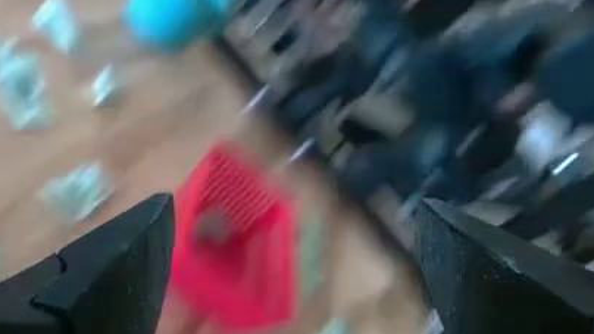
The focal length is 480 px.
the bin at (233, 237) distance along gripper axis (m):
0.31
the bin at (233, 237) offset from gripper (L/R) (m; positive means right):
-0.04
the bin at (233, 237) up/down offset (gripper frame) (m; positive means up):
-0.19
